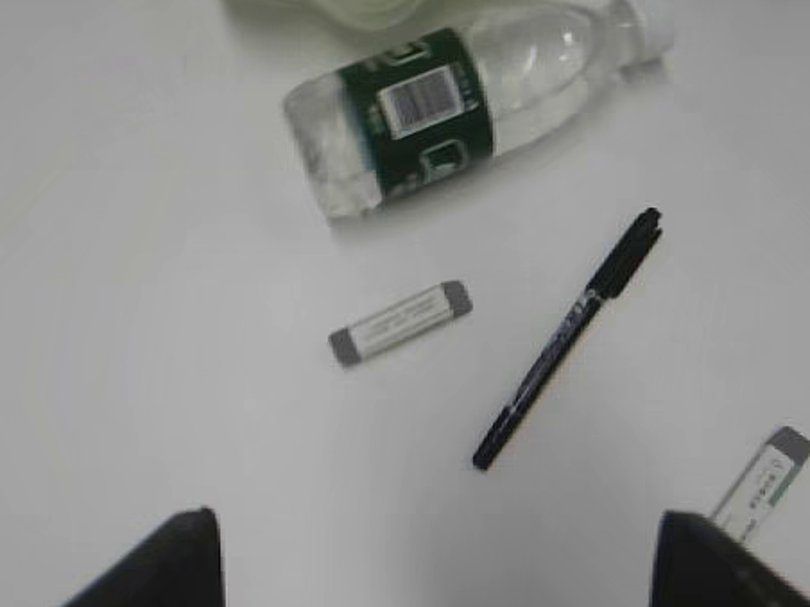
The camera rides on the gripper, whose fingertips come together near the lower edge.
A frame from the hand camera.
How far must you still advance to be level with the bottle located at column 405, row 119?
271 millimetres
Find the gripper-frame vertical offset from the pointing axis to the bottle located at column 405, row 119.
30 millimetres up
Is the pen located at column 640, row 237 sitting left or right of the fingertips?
right
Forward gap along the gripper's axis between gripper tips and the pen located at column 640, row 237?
288 millimetres
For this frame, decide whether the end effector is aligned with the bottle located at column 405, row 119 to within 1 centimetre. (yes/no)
no
